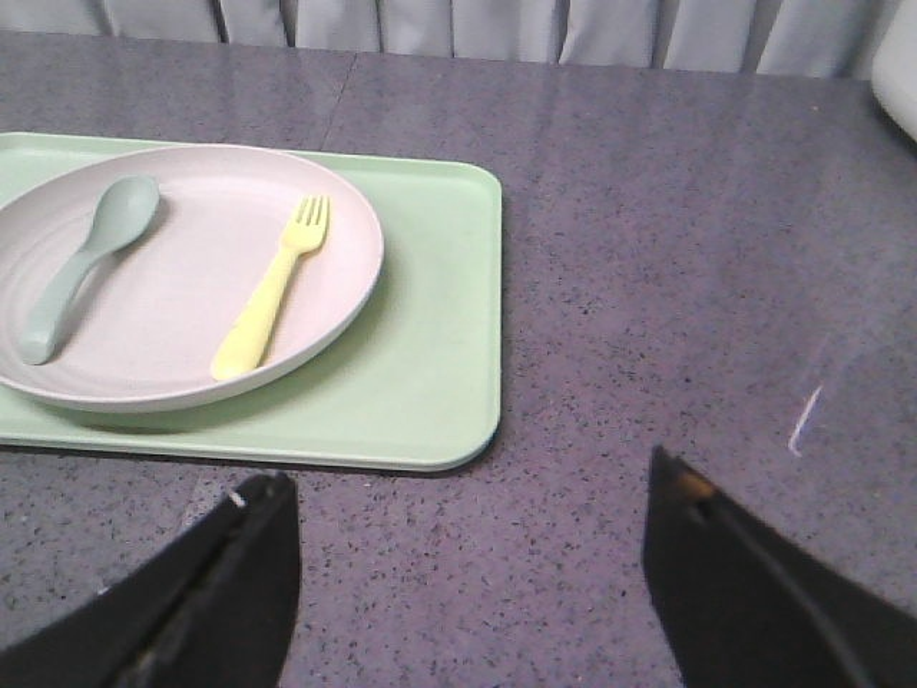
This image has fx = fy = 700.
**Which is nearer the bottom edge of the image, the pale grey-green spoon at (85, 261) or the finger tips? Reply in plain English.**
The finger tips are nearer the bottom of the image than the pale grey-green spoon at (85, 261).

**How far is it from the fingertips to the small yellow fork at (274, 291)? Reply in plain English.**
The distance from the fingertips to the small yellow fork at (274, 291) is 30.3cm.

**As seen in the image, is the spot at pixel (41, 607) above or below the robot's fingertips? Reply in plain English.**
In the image, the spot at pixel (41, 607) is below the robot's fingertips.

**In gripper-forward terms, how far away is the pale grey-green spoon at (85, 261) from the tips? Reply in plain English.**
The remaining forward travel before the fingers are even with the pale grey-green spoon at (85, 261) is 28.4cm.

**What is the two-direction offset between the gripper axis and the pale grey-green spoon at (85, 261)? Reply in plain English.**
In the tool frame, pointing the fingers straight at the pale grey-green spoon at (85, 261) calls for a shift of 21.0cm left and 3.4cm down.

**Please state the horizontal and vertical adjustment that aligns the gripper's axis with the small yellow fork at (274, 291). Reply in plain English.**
Aligning the claw with the small yellow fork at (274, 291) in gripper coordinates takes 10.6cm left and 4.9cm down.

